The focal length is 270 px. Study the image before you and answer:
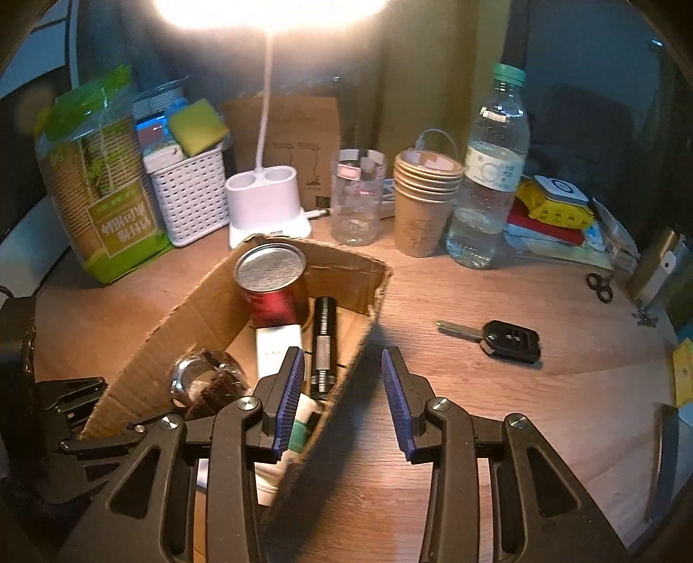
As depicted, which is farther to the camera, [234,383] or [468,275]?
[468,275]

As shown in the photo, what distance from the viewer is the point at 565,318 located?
0.779 feet

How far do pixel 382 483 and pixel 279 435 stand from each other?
13.0 cm

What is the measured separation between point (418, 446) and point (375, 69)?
44.7cm

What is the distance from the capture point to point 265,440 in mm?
66

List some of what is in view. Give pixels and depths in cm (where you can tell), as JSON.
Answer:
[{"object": "white basket", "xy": [190, 203], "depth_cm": 29.0}, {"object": "clear jar", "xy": [357, 199]}, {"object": "red tin can", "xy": [271, 282], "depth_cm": 18.8}, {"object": "open cardboard box", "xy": [190, 312], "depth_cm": 17.7}, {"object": "white box", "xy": [279, 346]}, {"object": "black flashlight", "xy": [324, 341], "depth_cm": 20.0}]

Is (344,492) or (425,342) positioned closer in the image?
(344,492)

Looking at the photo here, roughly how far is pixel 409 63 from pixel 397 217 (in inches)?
9.90

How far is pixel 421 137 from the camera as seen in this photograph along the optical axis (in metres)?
0.36

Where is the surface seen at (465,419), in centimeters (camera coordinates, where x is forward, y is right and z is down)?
(6.7, 3.7, 4.1)

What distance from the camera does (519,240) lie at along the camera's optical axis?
0.34 metres

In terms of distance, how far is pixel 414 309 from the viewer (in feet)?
0.84

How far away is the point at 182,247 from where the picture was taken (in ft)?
1.05

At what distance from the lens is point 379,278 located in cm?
20.6

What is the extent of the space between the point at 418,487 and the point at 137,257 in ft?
1.30

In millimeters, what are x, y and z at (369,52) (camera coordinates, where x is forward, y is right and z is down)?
(286, 39, -341)

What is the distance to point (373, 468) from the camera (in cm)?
15.5

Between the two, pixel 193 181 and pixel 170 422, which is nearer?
pixel 170 422
